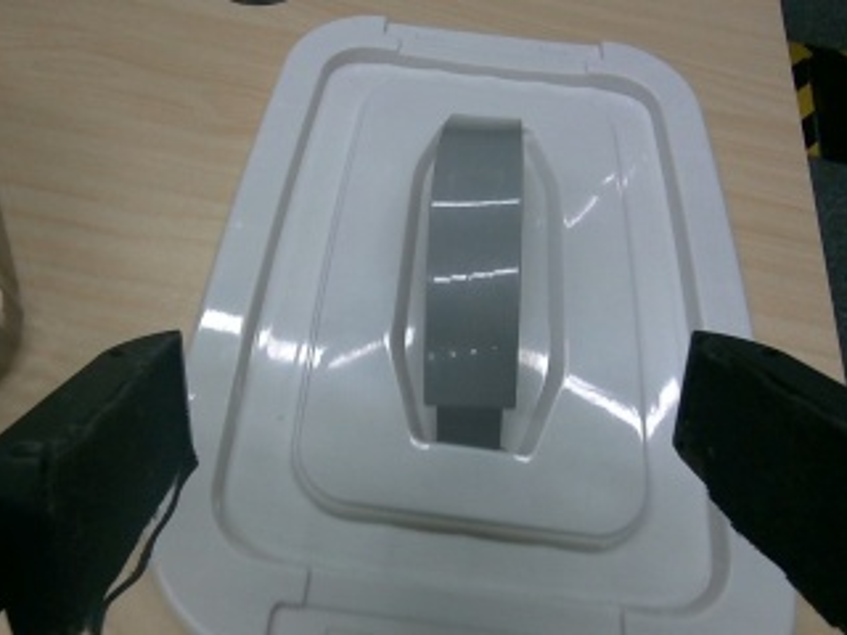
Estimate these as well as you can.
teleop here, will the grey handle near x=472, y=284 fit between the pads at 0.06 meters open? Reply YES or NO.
YES.

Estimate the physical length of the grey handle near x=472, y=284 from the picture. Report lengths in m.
0.096 meters.

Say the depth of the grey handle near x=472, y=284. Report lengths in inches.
5.8 inches.

